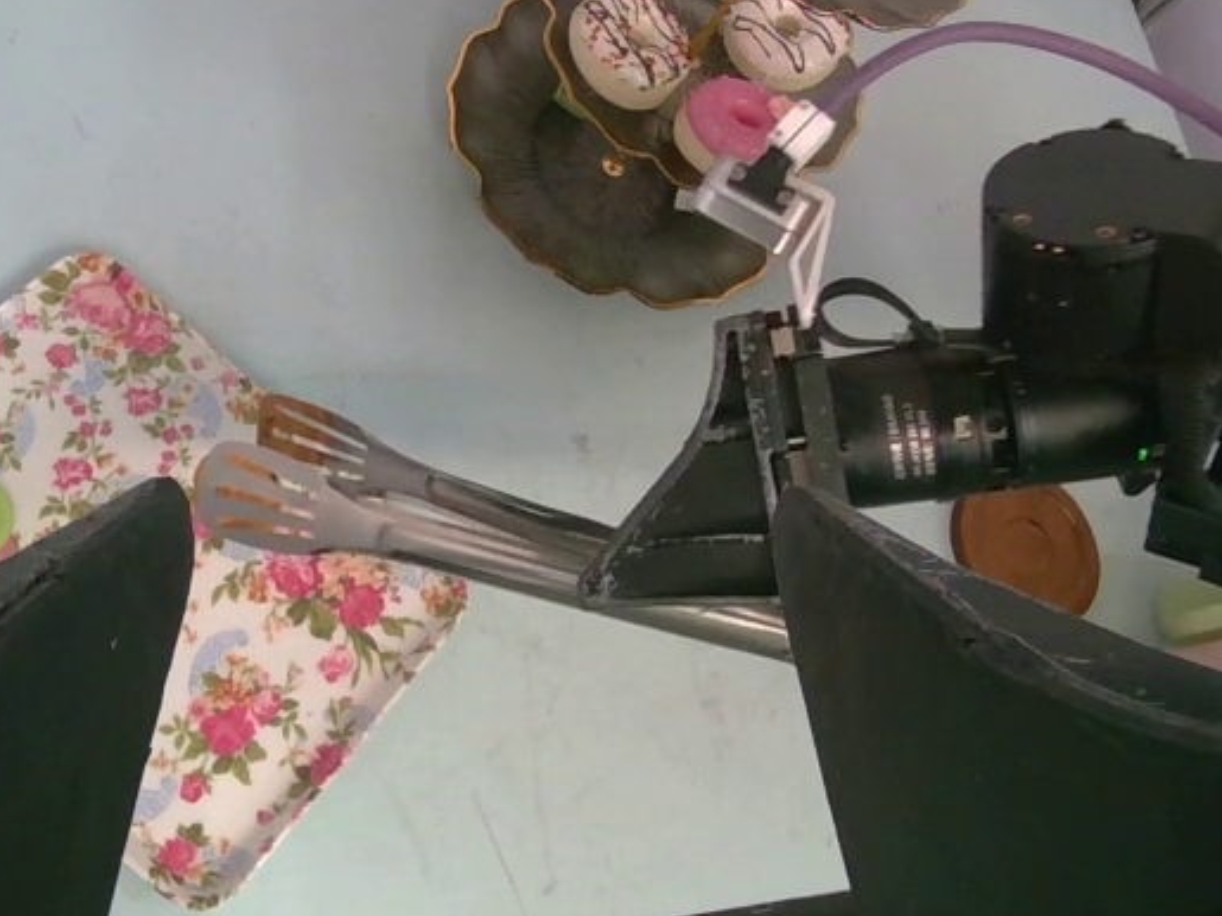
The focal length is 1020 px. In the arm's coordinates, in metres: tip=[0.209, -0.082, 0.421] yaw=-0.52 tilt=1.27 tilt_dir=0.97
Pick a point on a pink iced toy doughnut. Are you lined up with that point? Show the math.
Pink iced toy doughnut: pixel (729, 112)
Spot straight below the gripper: (278, 712)
Offset right in the image ≈ 0.207 m
Offset up in the image ≈ 0.299 m
Image right, in the arm's axes = (cos(yaw), sin(yaw)) = (cos(-0.52), sin(-0.52)) = (0.868, -0.497)
Image up, in the arm's axes = (-sin(yaw), cos(yaw)) = (0.497, 0.868)
Move = offset right * image right + offset up * image up = 0.207 * (0.868, -0.497) + 0.299 * (0.497, 0.868) = (0.328, 0.157) m
New position = tip + move = (0.209, -0.082) + (0.328, 0.157) = (0.537, 0.075) m
Length of the move = sqrt(0.328^2 + 0.157^2) = 0.364 m
Lined up (within 0.02 m)? 0.364 >= 0.02, so no
